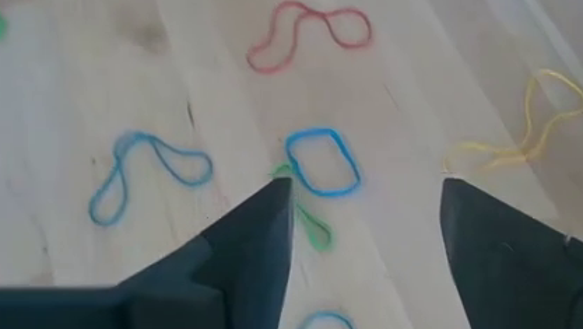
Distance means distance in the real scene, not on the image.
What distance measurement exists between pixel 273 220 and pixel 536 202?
1.059 ft

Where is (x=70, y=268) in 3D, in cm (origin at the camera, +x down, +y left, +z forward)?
(7.8, 16.7, 36.0)

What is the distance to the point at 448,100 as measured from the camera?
37.8 cm

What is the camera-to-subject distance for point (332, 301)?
338 mm

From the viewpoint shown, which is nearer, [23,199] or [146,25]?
[23,199]

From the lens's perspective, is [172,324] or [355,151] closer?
[172,324]

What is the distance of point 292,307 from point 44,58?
1.030 feet

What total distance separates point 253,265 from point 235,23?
14.65 inches

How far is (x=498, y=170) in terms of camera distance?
357 millimetres

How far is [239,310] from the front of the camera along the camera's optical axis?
73 mm

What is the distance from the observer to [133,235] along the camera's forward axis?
364mm

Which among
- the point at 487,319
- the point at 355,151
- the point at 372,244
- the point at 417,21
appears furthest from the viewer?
the point at 417,21

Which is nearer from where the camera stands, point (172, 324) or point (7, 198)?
point (172, 324)

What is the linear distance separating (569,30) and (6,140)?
0.505 meters

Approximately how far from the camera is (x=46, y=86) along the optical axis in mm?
411

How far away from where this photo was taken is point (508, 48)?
15.29 inches

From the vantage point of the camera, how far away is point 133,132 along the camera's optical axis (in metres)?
0.391

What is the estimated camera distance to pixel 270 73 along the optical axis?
399mm

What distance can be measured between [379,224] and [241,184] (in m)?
0.114

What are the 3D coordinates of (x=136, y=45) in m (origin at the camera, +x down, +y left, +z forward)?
(-0.109, 0.142, 0.418)

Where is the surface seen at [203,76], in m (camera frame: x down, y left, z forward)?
(-0.078, 0.077, 0.403)

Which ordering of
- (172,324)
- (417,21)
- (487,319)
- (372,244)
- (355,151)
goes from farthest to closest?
(417,21) > (355,151) > (372,244) > (487,319) > (172,324)
